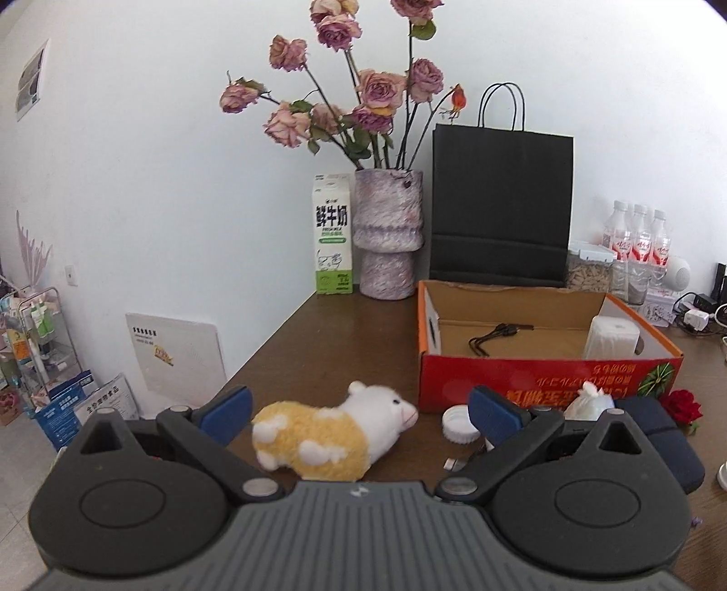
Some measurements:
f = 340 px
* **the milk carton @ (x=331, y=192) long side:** 233 mm.
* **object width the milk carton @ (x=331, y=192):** 69 mm.
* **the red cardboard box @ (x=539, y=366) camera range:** 287 mm.
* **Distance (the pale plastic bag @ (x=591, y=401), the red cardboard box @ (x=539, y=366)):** 66 mm.
